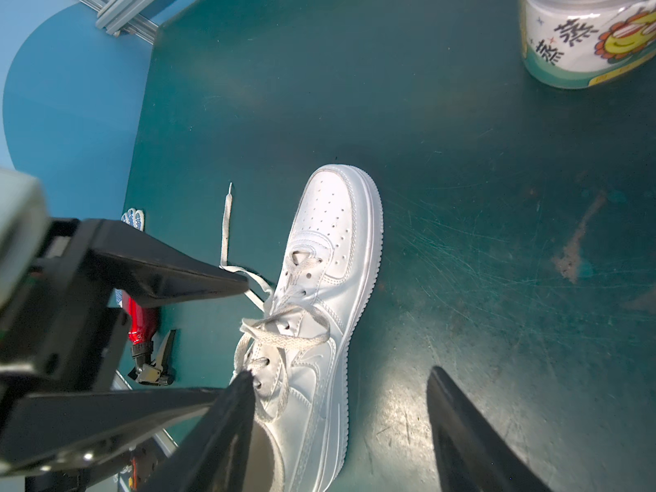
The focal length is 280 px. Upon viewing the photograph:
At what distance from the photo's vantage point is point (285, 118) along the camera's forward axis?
348 millimetres

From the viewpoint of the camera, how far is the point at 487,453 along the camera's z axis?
0.06 meters

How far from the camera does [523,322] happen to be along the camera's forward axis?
0.19m

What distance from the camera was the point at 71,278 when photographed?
12.7 centimetres

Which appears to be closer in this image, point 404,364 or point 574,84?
point 574,84

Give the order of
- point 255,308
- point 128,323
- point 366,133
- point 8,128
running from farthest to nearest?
point 8,128, point 255,308, point 366,133, point 128,323

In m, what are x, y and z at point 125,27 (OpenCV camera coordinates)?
(-0.466, -0.471, 0.614)

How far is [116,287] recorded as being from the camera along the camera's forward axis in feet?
0.54

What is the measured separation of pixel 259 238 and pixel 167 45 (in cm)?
53.4

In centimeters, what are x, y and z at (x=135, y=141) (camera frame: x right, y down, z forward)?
(-44.7, -23.1, 64.1)

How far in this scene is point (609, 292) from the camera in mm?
168

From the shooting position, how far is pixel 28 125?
0.55m

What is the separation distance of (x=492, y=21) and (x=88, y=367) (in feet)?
1.15

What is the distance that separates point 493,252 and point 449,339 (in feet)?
0.23

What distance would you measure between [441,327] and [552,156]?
142mm

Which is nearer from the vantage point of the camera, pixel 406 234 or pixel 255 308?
pixel 406 234

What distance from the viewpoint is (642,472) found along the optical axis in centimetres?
15.9

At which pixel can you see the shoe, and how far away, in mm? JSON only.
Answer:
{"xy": [331, 238], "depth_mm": 219}
